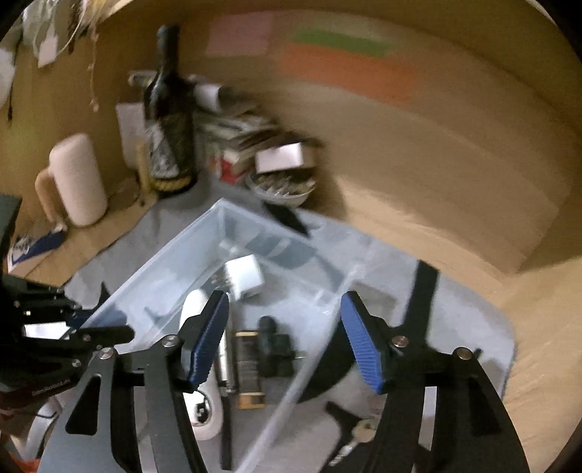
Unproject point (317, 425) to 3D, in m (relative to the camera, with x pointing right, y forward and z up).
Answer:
(0.026, 0.154, -0.170)

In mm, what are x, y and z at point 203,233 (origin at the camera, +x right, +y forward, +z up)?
(-93, 232, 3)

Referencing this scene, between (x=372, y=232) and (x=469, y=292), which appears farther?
(x=372, y=232)

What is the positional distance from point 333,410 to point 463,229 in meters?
0.326

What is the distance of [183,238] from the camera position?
20.3 cm

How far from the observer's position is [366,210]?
380 mm

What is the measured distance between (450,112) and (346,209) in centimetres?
24.4

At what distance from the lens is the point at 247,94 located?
1.172 feet

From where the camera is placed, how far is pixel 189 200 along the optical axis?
12.75 inches

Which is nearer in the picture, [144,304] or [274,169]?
[144,304]

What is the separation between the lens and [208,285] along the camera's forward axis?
0.246m

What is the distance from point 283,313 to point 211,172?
0.821 feet

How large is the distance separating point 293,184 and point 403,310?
235mm

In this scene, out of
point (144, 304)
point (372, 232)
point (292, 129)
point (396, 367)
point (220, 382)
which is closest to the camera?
point (396, 367)

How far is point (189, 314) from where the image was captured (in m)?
0.198

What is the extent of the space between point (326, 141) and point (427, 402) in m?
0.391

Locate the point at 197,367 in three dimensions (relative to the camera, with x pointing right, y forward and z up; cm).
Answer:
(-3.1, 6.3, -4.4)

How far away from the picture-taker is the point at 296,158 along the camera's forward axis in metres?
0.313

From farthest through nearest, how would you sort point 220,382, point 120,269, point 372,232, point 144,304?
point 372,232 > point 120,269 > point 144,304 > point 220,382

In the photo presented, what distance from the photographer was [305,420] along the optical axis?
0.515 feet

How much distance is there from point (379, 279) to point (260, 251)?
0.162 m

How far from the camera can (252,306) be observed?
237 millimetres

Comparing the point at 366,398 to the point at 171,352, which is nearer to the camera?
the point at 171,352
